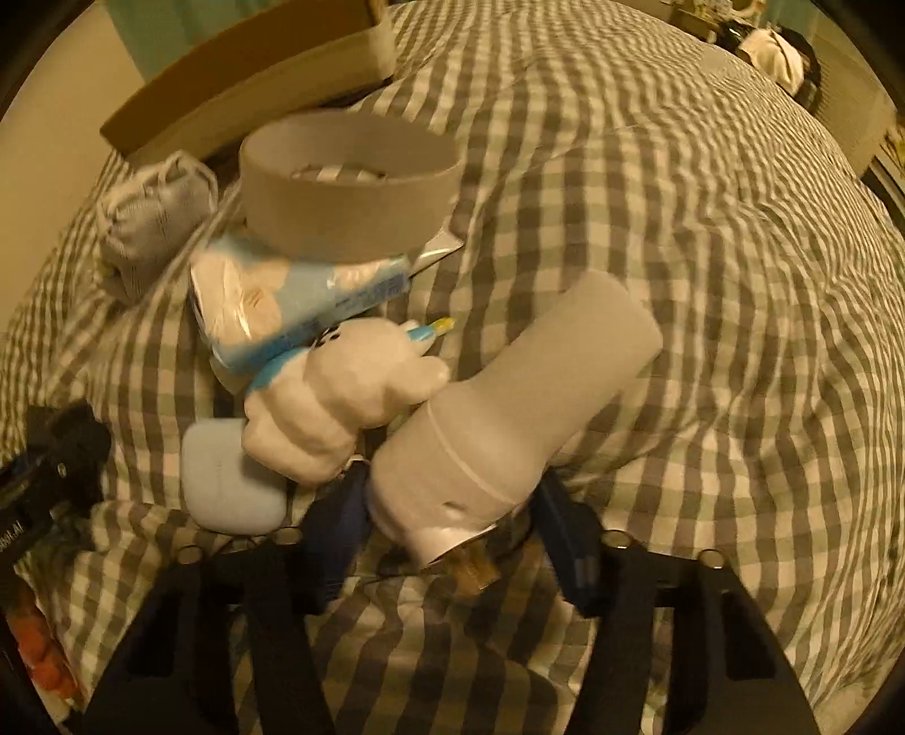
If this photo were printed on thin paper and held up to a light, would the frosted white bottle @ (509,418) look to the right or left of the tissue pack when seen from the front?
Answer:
Right
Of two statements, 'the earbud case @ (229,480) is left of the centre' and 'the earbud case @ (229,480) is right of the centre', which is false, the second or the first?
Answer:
The second
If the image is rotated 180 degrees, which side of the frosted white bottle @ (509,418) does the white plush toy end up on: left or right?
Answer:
Right
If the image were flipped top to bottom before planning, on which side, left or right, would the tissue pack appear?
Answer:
Left
